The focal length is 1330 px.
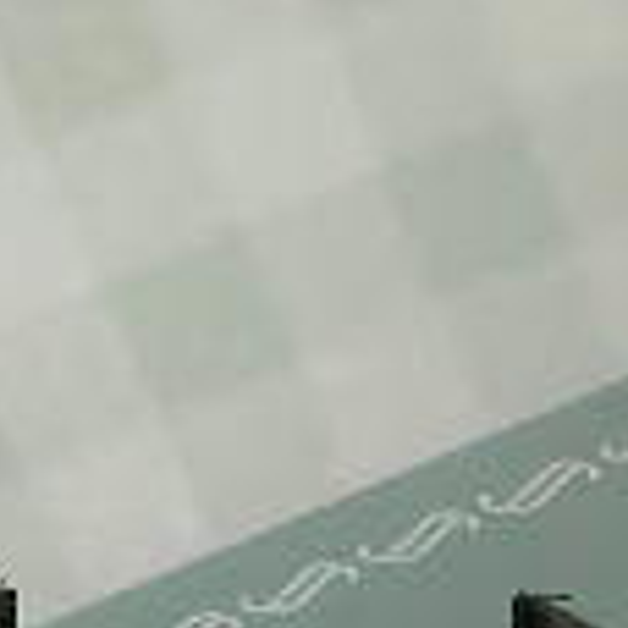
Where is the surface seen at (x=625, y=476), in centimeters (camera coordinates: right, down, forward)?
(8.3, 4.3, 35.2)

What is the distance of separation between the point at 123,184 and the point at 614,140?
127mm

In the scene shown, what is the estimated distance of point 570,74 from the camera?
0.350 metres

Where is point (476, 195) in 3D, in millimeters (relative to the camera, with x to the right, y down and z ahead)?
(42, -31, 349)

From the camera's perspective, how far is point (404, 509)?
0.349 metres

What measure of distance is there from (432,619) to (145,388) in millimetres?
98

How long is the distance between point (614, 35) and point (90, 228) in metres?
0.143

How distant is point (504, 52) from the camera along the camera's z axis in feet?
1.143

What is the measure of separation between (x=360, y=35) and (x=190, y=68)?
4.4 cm

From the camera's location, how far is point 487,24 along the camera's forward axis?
34.8 centimetres

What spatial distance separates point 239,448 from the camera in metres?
0.346

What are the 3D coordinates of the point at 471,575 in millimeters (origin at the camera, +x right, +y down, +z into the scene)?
(42, 70, 350)

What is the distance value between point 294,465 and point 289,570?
0.092 feet

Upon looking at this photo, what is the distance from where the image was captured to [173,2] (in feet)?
1.125

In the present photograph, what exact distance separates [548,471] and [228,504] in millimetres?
85

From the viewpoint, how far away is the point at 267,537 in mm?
347

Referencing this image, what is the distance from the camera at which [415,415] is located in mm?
349

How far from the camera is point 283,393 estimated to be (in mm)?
347
